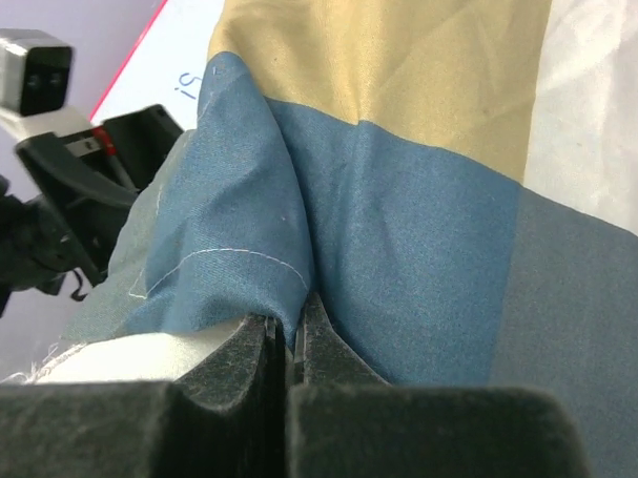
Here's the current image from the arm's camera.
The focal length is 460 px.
From the viewpoint of this photo, the blue pillowcase hem near 230,261 is thirteen centimetres away.
The spot at pixel 283,80 is at a depth of nineteen centimetres.
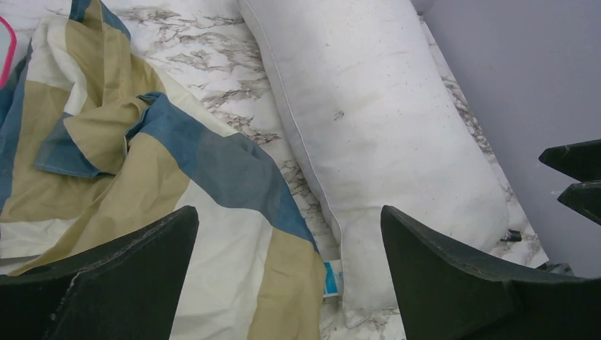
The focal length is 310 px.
From the viewpoint of this photo, the spot at pixel 251,126 is fifty centimetres away.
The spot at pixel 159,199 is at a depth of twenty-nine centimetres.
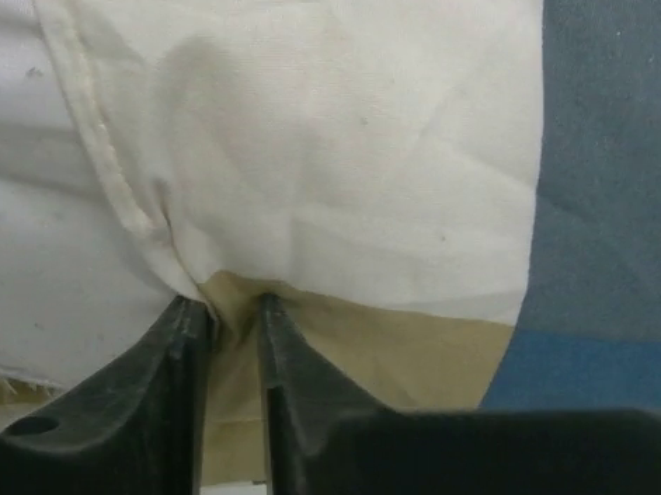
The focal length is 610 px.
From the viewpoint of this photo, the spot at pixel 155,49 is eleven centimetres away.
The spot at pixel 333,335 is at a depth of fifteen centimetres.
